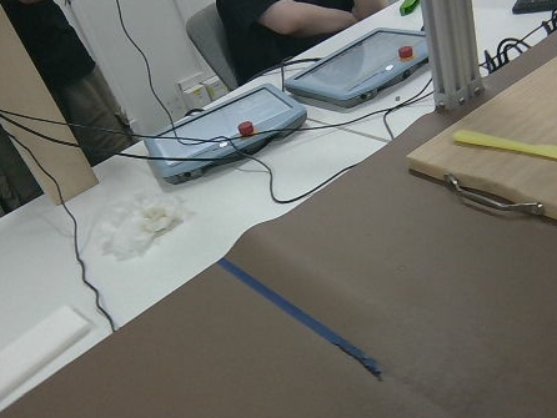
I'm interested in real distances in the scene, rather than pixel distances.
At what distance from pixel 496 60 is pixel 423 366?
72.3 centimetres

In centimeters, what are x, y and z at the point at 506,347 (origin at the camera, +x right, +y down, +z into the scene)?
(18.7, 11.4, 46.9)

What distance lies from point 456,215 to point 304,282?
0.181 metres

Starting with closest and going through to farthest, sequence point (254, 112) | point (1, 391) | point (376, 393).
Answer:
point (376, 393), point (1, 391), point (254, 112)

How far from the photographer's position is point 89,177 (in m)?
1.169

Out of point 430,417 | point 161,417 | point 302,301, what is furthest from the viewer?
point 302,301

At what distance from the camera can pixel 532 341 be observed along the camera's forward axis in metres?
0.463

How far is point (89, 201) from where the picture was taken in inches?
46.89

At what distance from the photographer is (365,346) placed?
1.750ft

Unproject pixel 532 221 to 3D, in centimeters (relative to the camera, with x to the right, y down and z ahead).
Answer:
(25.2, 1.2, 57.0)

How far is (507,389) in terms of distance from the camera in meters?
0.438

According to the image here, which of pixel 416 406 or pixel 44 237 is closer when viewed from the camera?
pixel 416 406

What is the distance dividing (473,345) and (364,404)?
106 mm

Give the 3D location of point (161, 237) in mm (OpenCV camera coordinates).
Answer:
(-194, 48, 971)

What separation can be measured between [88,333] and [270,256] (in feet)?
0.985

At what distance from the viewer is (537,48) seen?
88.0 cm

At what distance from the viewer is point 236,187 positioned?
1010mm

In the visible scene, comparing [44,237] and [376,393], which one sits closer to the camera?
[376,393]

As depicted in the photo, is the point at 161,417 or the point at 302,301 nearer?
the point at 161,417

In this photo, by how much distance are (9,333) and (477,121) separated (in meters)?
0.725

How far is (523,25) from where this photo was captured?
1101 millimetres

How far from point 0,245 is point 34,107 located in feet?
0.929

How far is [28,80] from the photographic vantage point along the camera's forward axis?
1.060 metres
